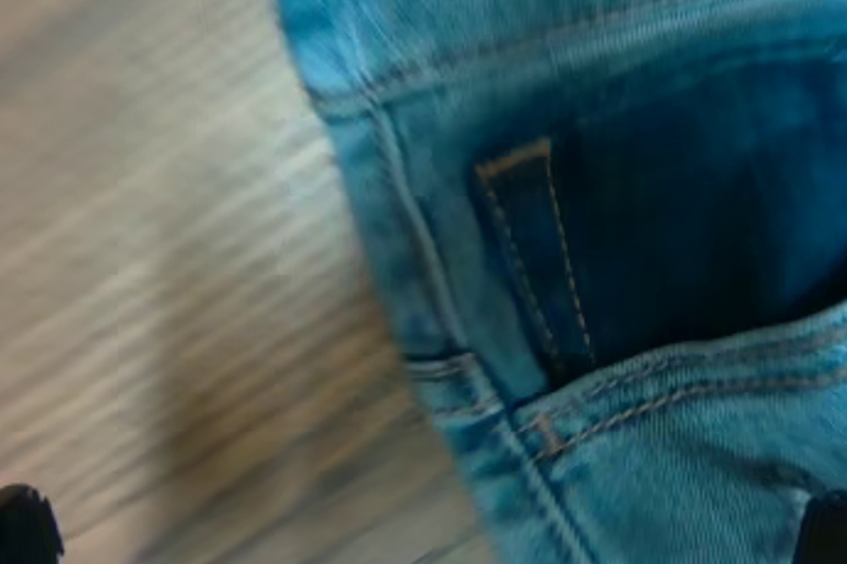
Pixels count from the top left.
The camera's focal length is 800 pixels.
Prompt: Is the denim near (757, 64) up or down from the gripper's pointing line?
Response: Up.

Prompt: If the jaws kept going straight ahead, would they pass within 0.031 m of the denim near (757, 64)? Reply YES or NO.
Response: NO.

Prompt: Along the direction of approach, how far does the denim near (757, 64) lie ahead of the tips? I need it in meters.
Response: About 0.061 m.

